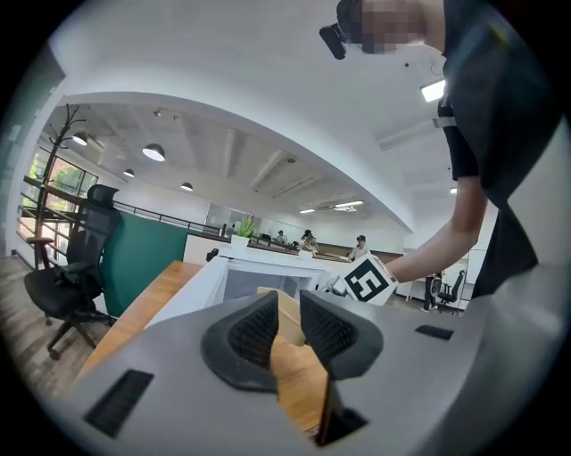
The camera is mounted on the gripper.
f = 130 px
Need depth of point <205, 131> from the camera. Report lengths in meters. 2.652 m
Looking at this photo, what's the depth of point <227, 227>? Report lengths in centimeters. 534.7 cm
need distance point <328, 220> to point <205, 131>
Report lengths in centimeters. 523.1 cm
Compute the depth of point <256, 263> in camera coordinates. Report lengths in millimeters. 355 mm
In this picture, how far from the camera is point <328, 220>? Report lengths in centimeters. 552.2 cm
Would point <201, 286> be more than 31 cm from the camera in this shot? No
